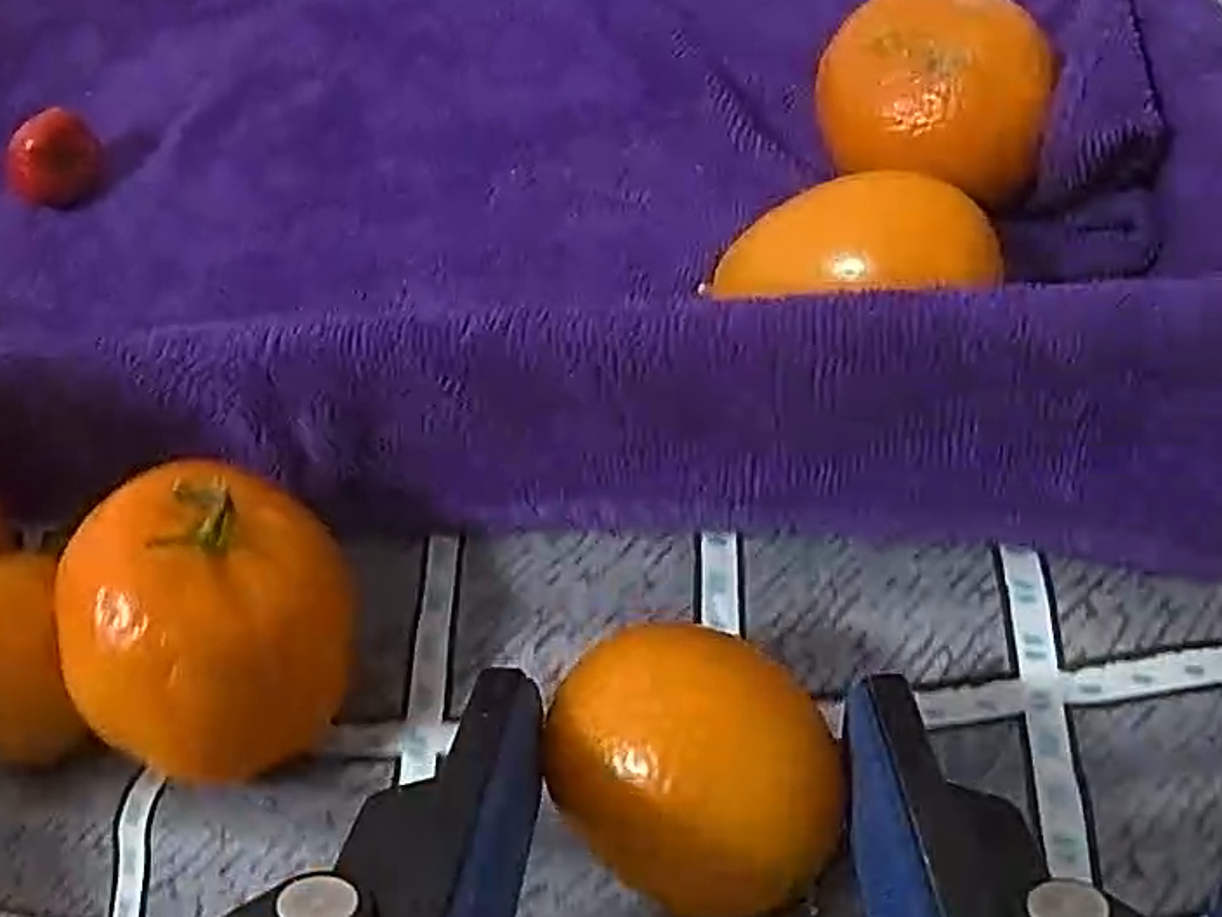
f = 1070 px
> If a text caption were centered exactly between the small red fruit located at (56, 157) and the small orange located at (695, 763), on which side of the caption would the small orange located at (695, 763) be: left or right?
Right
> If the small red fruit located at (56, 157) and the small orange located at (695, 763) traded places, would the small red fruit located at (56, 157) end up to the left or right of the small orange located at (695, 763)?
Right
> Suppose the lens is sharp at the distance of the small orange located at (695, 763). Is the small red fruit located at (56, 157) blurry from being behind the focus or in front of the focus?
Behind the focus
